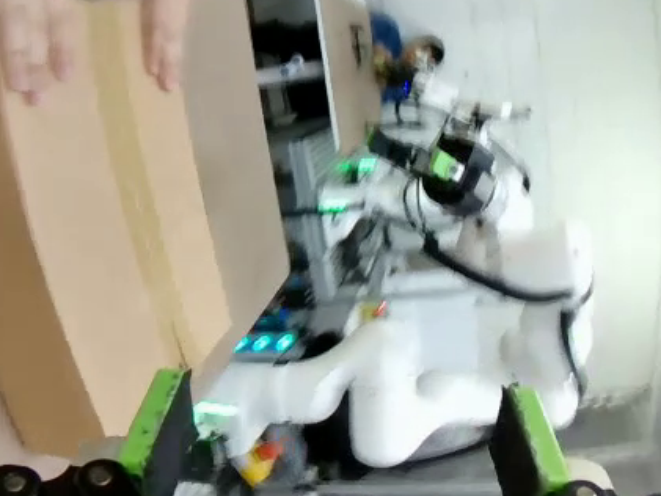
Find the difference in distance from the camera, the spot at pixel (118,371) versus the spot at pixel (157,415). -> 0.298 m
I'm trying to figure out if the spot at pixel (32,352) or the spot at pixel (124,481) is closer to the camera. Which? -> the spot at pixel (124,481)
Who is nearer to the camera, the spot at pixel (551,493) or the spot at pixel (131,361)? -> the spot at pixel (551,493)
